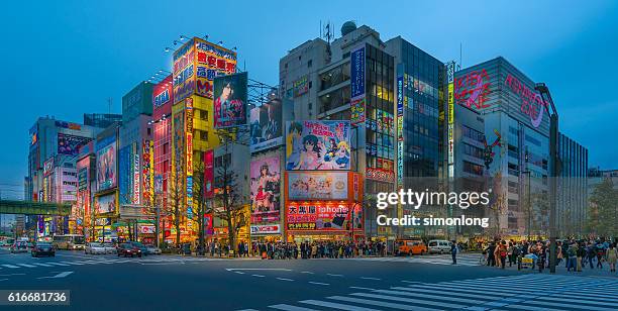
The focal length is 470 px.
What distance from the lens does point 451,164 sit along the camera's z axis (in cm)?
7256

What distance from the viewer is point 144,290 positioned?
1564 cm

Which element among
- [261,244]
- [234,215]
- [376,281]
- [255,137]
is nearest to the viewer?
[376,281]

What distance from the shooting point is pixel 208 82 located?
75.6 metres

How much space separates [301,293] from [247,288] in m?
2.40

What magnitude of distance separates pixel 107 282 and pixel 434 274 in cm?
1461

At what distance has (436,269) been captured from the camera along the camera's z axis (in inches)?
1037

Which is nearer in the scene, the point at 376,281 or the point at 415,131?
the point at 376,281

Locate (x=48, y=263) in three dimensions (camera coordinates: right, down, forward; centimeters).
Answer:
(-1770, 732, 3195)

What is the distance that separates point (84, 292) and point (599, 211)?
79.5 m

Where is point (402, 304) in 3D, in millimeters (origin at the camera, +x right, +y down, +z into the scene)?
(2471, 3940, 12414)

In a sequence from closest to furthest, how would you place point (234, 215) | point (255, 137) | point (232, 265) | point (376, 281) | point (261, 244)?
point (376, 281)
point (232, 265)
point (261, 244)
point (234, 215)
point (255, 137)

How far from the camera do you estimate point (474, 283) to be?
1848cm

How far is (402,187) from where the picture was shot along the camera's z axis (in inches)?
2480

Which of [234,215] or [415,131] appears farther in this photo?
[415,131]

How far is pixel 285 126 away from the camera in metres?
57.5

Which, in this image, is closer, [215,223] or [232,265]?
[232,265]

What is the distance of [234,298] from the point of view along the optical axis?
13.7 meters

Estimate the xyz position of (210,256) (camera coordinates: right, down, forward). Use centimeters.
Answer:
(-924, 952, 4403)

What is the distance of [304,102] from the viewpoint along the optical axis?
238 feet

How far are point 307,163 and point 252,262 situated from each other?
867 inches

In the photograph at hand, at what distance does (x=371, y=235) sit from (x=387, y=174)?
918 centimetres

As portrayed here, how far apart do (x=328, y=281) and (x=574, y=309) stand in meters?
8.97
